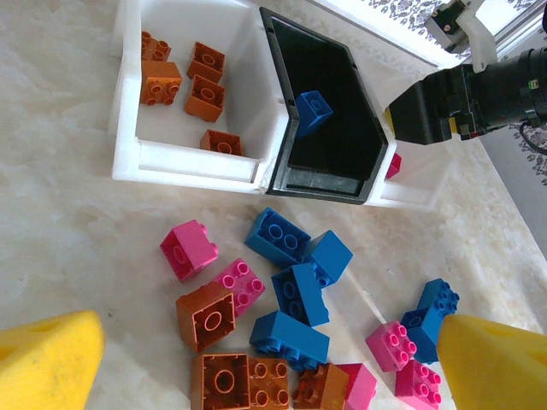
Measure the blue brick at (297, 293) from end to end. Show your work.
Physical size: about 4.5 cm
Endpoints: (289, 267), (308, 324)
Size in the image = sqrt((308 - 289)^2 + (324 - 267)^2) = 60 px
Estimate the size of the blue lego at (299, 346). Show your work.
Physical size: about 5.5 cm
Endpoints: (255, 325), (325, 359)
Size in the image = sqrt((325 - 255)^2 + (359 - 325)^2) = 78 px
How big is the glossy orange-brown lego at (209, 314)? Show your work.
Physical size: about 3.8 cm
Endpoints: (180, 329), (234, 303)
Size in the image = sqrt((234 - 180)^2 + (329 - 303)^2) = 60 px
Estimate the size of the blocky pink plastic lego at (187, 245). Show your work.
Physical size: about 3.3 cm
Endpoints: (176, 226), (201, 269)
Size in the image = sqrt((201 - 176)^2 + (269 - 226)^2) = 50 px
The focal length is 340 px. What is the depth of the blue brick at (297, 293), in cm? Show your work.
Depth = focal length * physical size / size in the image = 340 * 4.5 / 60 = 25.5 cm
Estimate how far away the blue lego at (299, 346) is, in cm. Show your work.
Depth = focal length * physical size / size in the image = 340 * 5.5 / 78 = 24.0 cm
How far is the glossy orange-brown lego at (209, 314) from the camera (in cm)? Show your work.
Depth = focal length * physical size / size in the image = 340 * 3.8 / 60 = 21.5 cm
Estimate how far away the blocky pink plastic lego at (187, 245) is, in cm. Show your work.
Depth = focal length * physical size / size in the image = 340 * 3.3 / 50 = 22.4 cm
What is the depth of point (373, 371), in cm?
29.2
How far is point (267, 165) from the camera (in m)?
0.273
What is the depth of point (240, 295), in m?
0.239
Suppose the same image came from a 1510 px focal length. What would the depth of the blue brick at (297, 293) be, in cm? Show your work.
Depth = focal length * physical size / size in the image = 1510 * 4.5 / 60 = 113.2 cm
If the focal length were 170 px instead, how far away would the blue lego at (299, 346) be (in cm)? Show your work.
Depth = focal length * physical size / size in the image = 170 * 5.5 / 78 = 12.0 cm
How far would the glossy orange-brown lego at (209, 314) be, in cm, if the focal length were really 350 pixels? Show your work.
Depth = focal length * physical size / size in the image = 350 * 3.8 / 60 = 22.2 cm
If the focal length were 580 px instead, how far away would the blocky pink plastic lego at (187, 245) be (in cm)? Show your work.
Depth = focal length * physical size / size in the image = 580 * 3.3 / 50 = 38.3 cm
